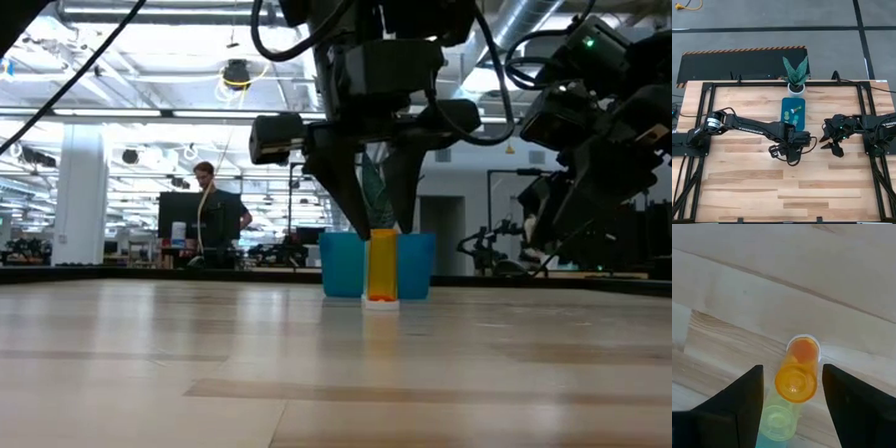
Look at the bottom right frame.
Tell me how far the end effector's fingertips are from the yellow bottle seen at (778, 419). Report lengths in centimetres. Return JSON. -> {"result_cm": 2.8}
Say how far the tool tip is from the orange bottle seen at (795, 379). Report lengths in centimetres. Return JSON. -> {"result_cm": 0.6}
